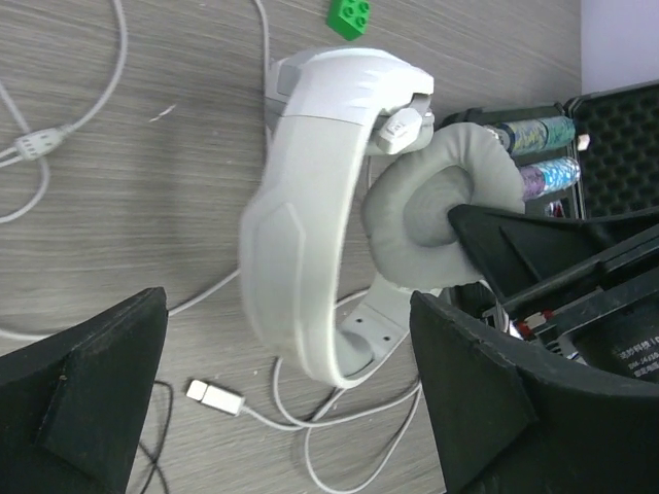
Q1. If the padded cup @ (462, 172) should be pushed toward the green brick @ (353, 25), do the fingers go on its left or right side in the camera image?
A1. right

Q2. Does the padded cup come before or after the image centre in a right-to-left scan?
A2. before

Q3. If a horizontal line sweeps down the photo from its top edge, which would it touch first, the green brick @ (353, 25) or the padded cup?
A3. the green brick

